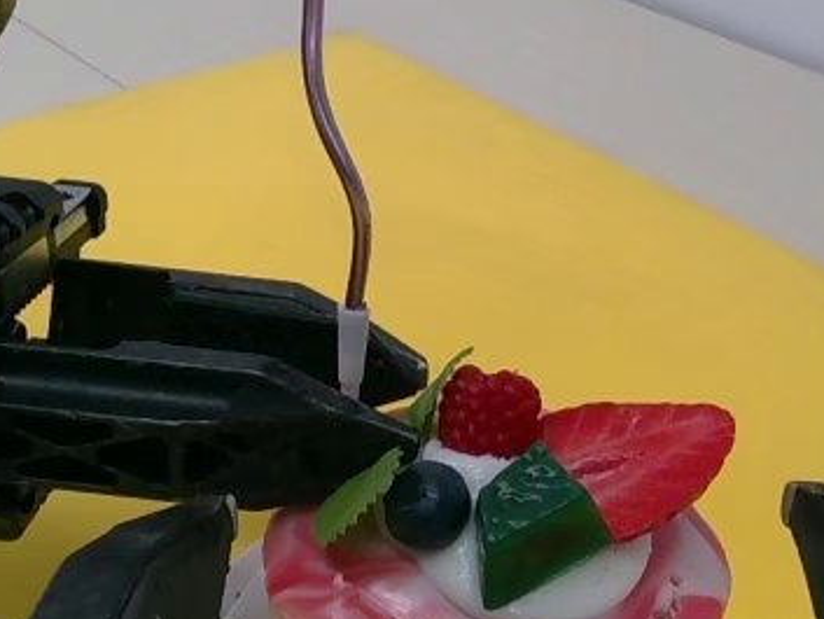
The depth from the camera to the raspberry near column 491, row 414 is one hundred fifty-seven millimetres.
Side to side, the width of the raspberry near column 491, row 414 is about seventeen millimetres.
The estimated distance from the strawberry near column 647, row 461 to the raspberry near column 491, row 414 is twenty-eight millimetres.
